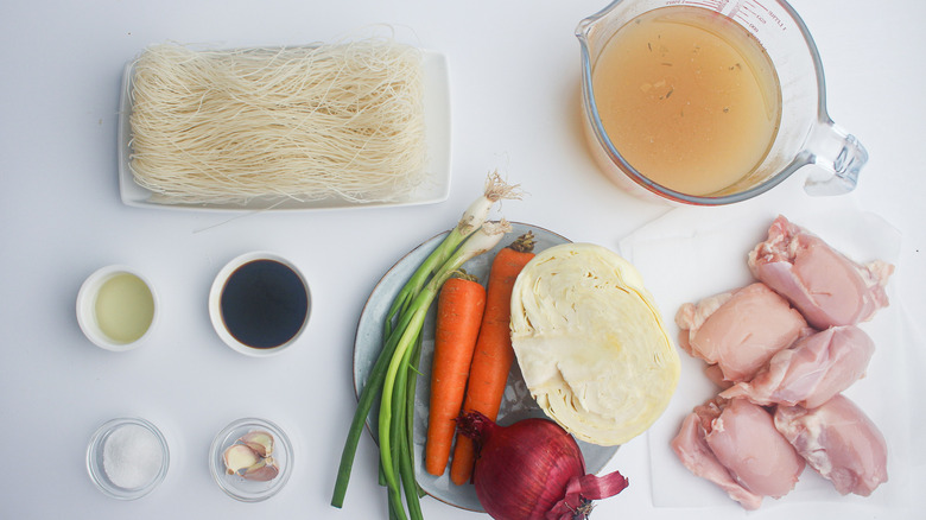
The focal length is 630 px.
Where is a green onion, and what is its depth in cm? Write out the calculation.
Position in the image: (410, 350)
Edge pixels: (338, 507), (495, 172)
Apparent size = √((495 - 338)² + (507 - 172)²) = 370 px
Actual size ≈ 29.0 cm
Depth = focal length × actual size / apparent size = 630 × 29.0 / 370 = 49.4 cm
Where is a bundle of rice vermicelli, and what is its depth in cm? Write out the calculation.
Position in the image: (279, 122)
Edge pixels: (132, 125), (422, 120)
Apparent size = √((422 - 132)² + (125 - 120)²) = 290 px
Actual size ≈ 22.9 cm
Depth = focal length × actual size / apparent size = 630 × 22.9 / 290 = 49.7 cm
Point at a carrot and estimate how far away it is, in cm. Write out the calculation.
Position in the image: (490, 350)
Edge pixels: (460, 483), (519, 236)
Apparent size = √((519 - 460)² + (483 - 236)²) = 254 px
Actual size ≈ 20.3 cm
Depth = focal length × actual size / apparent size = 630 × 20.3 / 254 = 50.4 cm
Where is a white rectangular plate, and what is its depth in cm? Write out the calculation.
Position in the image: (419, 196)
Edge pixels: (120, 175), (448, 141)
Apparent size = √((448 - 120)² + (175 - 141)²) = 330 px
Actual size ≈ 27.1 cm
Depth = focal length × actual size / apparent size = 630 × 27.1 / 330 = 51.7 cm
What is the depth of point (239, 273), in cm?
50.5
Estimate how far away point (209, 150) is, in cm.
49.5
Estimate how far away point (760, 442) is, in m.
0.522
